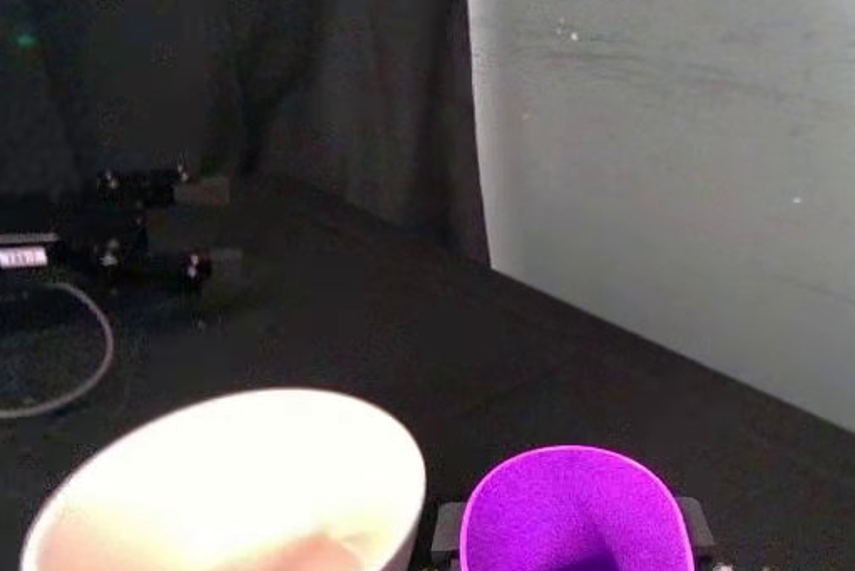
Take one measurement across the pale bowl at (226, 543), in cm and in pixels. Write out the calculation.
True span: about 13.0 cm
Edges: (27, 536), (414, 536)
Span in pixels = 414 - 27 = 387 px
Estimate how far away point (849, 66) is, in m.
0.606
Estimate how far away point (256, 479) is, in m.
0.298
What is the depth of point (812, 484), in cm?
35.9
